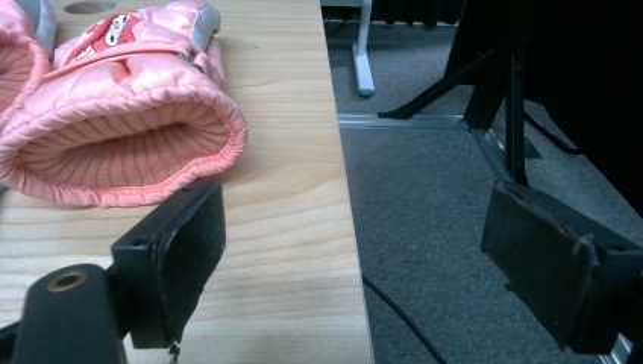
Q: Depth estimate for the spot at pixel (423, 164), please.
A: 113.4 centimetres.
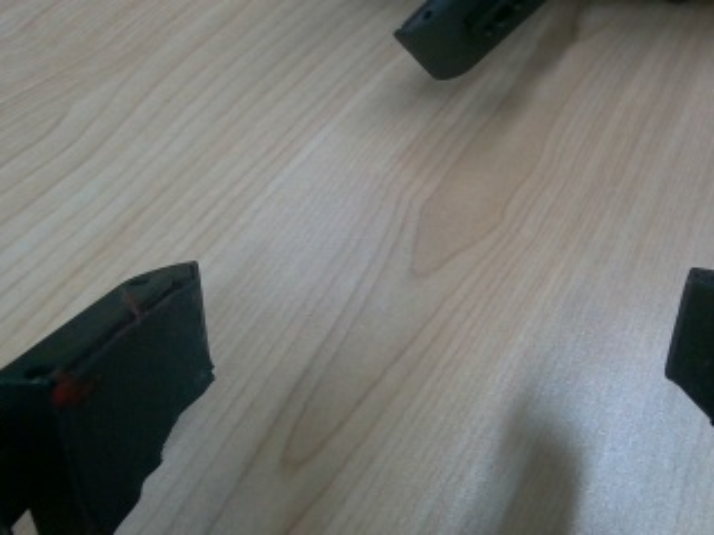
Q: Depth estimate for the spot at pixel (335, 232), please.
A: 14.3 centimetres.
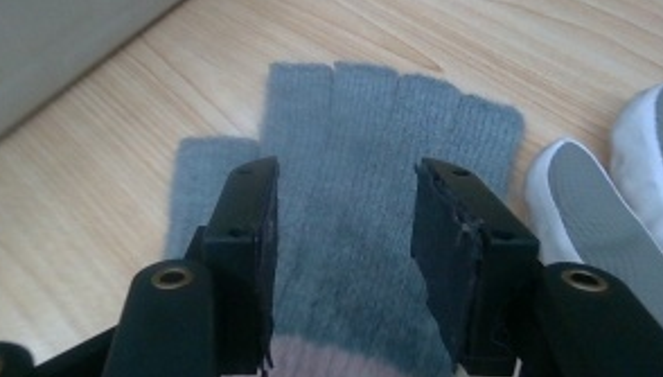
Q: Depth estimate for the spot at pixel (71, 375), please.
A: 6.0 centimetres.
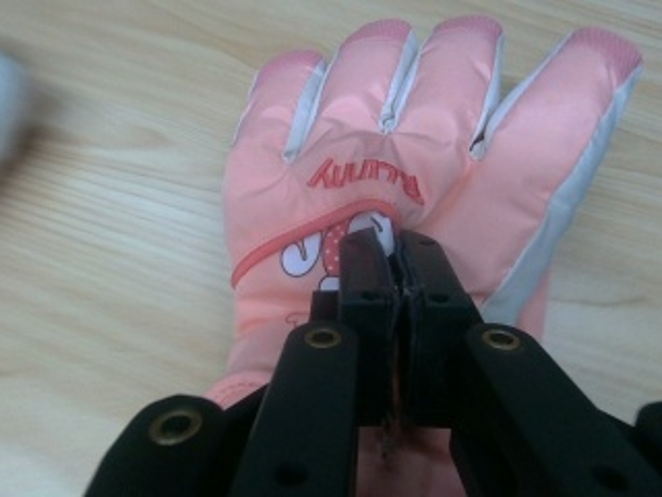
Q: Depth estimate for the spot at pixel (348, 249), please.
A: 9.7 centimetres.
